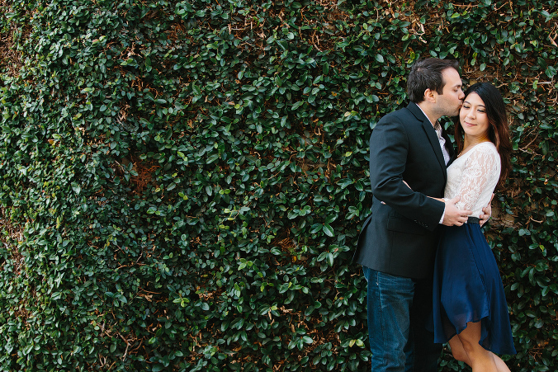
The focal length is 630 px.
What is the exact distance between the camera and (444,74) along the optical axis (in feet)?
11.5

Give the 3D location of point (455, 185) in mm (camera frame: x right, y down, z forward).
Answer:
(973, -4, 3439)

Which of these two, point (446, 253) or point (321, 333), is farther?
point (321, 333)

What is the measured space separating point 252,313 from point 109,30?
1.97 m

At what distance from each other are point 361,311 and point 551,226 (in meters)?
1.30

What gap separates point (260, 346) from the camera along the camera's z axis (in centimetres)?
404

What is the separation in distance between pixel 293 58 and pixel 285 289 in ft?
4.73

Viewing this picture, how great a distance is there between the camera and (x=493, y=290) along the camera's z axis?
3403 millimetres

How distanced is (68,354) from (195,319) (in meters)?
0.81

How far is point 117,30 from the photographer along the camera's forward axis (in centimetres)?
397

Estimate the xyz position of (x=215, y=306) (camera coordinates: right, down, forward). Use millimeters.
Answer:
(-408, 781, 4065)

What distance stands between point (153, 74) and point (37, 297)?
1.60 metres

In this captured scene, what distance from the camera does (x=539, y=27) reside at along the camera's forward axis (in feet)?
12.6

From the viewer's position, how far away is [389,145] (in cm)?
336

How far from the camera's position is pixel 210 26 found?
4.07 metres

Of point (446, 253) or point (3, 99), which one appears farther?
point (3, 99)

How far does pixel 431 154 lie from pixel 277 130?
1.01 m

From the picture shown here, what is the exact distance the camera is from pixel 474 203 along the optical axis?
3318mm

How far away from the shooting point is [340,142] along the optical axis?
12.7 ft

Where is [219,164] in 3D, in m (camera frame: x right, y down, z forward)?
(-0.37, -0.14, 4.03)
